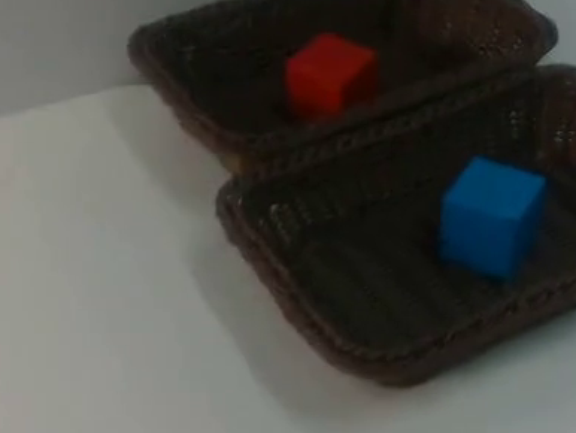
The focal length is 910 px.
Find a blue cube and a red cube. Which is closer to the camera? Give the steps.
Blue cube: pixel (491, 209), depth ≈ 55.3 cm
Red cube: pixel (333, 75), depth ≈ 65.7 cm
Compare the depths: 55.3 < 65.7
Closer to the camera: blue cube
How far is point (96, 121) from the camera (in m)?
0.741
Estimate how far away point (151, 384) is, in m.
0.543
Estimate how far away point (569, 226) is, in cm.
61.7
